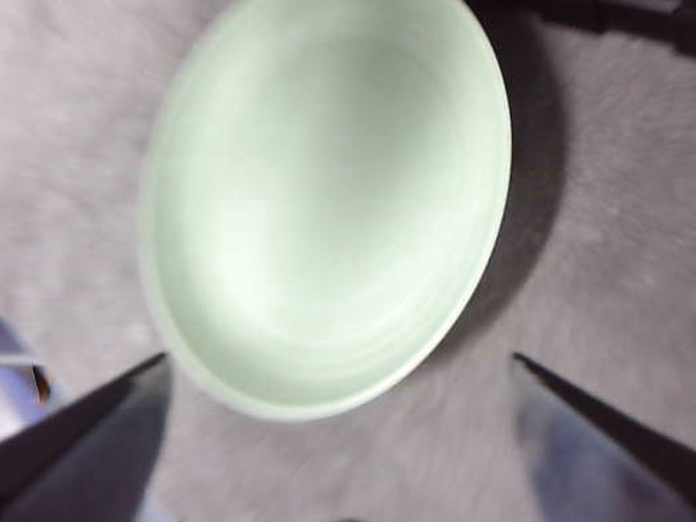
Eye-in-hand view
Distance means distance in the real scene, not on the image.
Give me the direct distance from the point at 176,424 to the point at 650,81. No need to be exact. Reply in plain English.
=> It comes to 28 cm.
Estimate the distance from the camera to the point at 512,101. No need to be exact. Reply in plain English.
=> Approximately 24 cm.
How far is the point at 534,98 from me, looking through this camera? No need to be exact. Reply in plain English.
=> Close to 23 cm.
